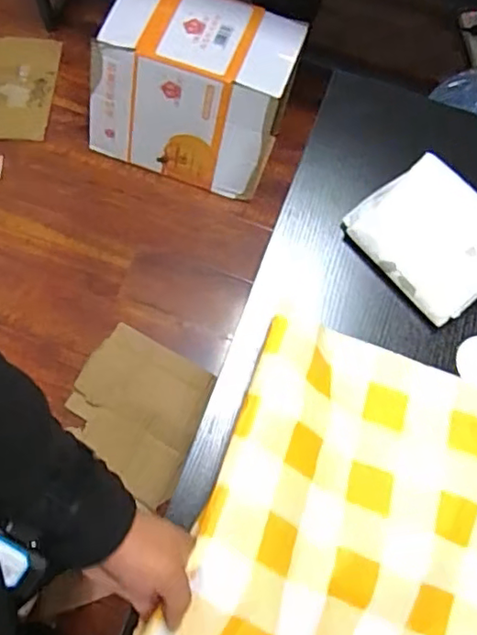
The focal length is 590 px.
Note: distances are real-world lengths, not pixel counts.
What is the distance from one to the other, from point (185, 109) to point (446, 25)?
0.748 m

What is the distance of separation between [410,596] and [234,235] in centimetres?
93.4

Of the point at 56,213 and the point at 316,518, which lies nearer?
the point at 316,518

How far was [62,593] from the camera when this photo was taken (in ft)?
3.727

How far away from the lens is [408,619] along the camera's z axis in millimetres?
546

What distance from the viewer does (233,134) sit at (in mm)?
1239

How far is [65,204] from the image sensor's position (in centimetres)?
134.8

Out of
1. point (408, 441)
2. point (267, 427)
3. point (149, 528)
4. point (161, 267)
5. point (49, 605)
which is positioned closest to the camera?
point (149, 528)

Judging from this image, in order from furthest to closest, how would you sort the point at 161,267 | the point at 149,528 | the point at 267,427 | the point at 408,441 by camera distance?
the point at 161,267
the point at 408,441
the point at 267,427
the point at 149,528

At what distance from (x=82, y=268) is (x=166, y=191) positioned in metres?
0.266

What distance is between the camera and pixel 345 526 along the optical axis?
1.781 ft

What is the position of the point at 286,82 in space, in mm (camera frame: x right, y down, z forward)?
(98, -489, 1178)

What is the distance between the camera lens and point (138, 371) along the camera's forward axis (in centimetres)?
126.6

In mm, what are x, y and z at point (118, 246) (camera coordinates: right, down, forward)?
(-276, -166, 1325)

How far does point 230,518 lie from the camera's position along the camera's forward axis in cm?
48.4

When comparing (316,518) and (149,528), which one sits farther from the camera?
(316,518)

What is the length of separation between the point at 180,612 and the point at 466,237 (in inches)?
16.44

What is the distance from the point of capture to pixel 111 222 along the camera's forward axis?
1330mm

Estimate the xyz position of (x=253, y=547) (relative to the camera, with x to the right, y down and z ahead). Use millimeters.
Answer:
(10, 176, 488)

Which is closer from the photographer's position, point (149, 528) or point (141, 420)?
point (149, 528)

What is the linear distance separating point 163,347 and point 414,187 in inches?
30.63

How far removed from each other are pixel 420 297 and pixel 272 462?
22.9 cm

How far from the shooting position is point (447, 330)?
2.044 feet
